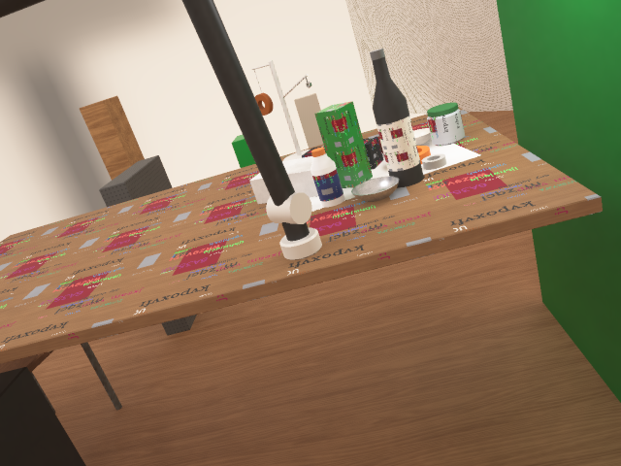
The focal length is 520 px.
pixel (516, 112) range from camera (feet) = 6
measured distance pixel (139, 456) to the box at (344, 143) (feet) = 5
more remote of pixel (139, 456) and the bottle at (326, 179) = pixel (139, 456)
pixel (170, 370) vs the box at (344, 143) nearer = box at (344, 143)
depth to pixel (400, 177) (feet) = 4
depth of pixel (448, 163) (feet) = 4
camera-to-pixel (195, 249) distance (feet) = 4
